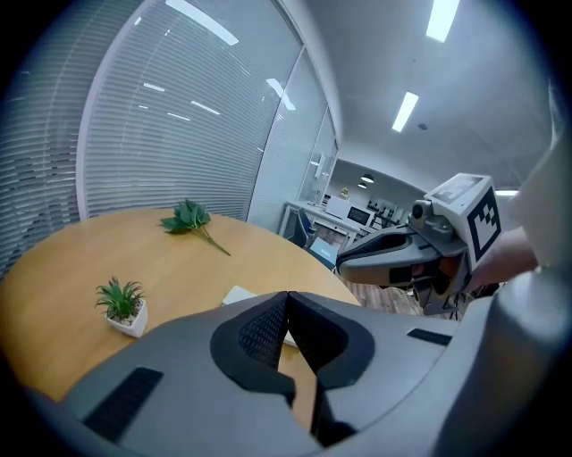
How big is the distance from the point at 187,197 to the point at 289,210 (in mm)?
1378

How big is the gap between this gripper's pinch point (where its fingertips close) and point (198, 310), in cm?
23.8

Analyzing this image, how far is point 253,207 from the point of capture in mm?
1320

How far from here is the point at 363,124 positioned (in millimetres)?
2953

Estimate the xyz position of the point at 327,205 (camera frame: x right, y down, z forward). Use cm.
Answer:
(60.9, -33.6, 193.4)

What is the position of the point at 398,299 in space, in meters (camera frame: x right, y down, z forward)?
(1.890, 1.209, 1.736)

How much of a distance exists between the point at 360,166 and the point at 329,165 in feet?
3.992

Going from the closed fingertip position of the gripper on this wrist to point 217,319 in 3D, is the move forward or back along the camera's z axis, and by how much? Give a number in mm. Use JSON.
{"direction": "back", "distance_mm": 51}

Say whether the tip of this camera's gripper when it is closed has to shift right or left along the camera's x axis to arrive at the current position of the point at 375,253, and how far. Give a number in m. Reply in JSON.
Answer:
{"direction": "right", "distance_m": 0.087}

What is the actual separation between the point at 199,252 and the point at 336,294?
0.452 m

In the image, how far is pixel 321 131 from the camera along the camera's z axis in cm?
195.9

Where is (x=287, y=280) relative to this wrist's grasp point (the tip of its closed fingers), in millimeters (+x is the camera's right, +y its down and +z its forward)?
(-5, 106, 283)

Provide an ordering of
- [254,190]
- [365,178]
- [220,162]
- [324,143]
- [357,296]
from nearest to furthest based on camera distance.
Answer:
1. [220,162]
2. [254,190]
3. [357,296]
4. [324,143]
5. [365,178]

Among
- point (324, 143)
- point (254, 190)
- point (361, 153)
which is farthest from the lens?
point (361, 153)

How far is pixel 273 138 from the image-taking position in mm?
1130

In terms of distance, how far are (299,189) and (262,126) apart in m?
1.301

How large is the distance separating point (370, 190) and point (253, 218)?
469.7 cm

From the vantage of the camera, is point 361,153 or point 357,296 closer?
point 357,296

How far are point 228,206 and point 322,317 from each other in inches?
44.15

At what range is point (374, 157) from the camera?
3.223 m

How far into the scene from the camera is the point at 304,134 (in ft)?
5.112

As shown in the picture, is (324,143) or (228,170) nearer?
(228,170)

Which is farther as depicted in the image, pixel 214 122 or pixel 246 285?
pixel 214 122

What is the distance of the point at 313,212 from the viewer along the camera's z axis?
173.5 cm

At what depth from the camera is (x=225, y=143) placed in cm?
77.2

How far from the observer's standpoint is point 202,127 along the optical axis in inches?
23.13

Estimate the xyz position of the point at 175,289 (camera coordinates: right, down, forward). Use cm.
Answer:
(-24.2, 13.5, 23.1)
